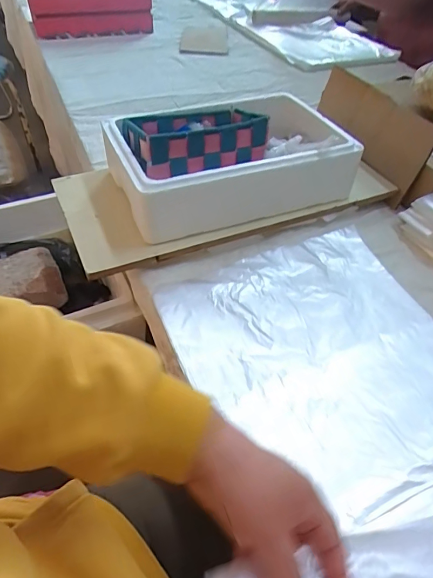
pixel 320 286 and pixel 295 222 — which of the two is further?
pixel 295 222

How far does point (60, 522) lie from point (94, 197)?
419mm

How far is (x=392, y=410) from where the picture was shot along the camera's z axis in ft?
1.40

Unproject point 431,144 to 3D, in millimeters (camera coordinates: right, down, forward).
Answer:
(305, -205, 605)

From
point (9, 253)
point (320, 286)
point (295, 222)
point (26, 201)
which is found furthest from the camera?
point (26, 201)

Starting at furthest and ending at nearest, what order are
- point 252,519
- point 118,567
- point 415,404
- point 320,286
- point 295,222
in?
1. point 295,222
2. point 320,286
3. point 415,404
4. point 118,567
5. point 252,519

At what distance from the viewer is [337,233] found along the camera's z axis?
0.59 m

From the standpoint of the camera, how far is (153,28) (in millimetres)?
1202

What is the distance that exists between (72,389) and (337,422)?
261mm

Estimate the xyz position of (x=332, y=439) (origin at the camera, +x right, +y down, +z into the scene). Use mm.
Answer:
(111, 144, 407)

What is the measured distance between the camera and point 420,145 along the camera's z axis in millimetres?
618

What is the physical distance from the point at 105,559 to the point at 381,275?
441 millimetres

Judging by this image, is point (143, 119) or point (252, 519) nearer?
point (252, 519)

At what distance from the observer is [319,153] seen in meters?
0.56

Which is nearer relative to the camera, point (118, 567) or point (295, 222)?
point (118, 567)

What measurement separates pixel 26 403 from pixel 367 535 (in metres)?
0.28

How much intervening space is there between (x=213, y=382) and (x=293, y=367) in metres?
0.09

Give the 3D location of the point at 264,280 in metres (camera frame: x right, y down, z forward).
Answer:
(0.062, -0.011, 0.548)

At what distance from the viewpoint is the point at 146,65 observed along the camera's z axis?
3.520ft

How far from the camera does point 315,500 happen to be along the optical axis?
0.29 meters

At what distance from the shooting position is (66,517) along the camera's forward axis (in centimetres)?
34.9

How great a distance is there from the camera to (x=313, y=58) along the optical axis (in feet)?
3.54

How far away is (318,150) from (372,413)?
0.34 meters
